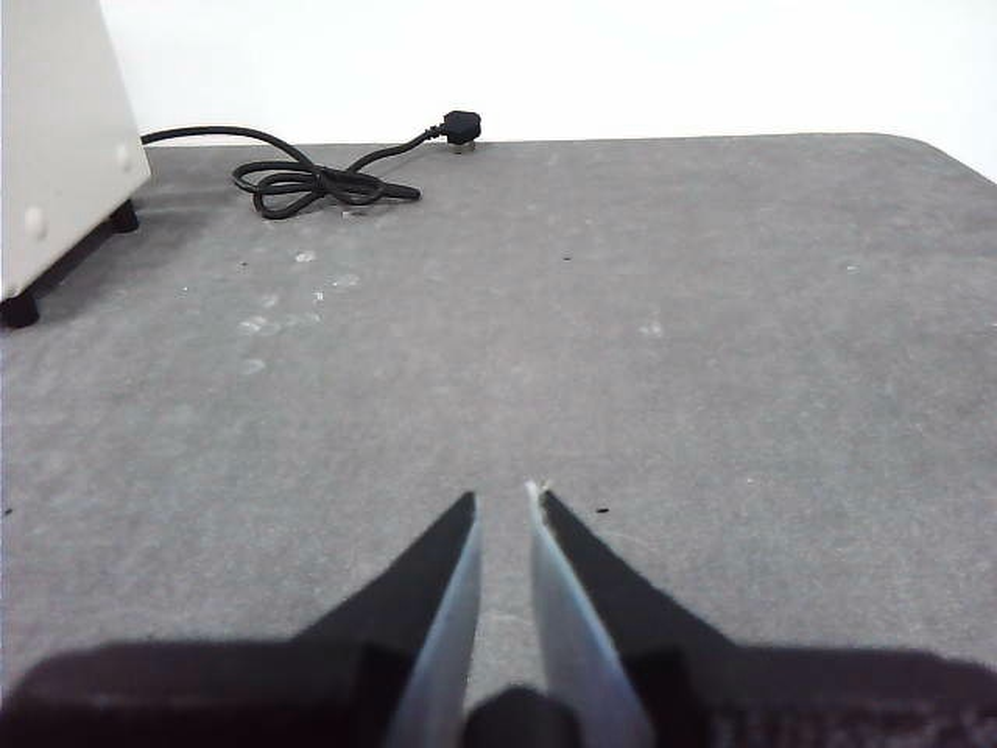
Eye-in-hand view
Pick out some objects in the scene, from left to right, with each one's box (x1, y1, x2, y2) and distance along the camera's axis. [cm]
- white metal box: [0, 0, 150, 299]; 44.4 cm
- black power cord: [142, 111, 481, 220]; 57.3 cm

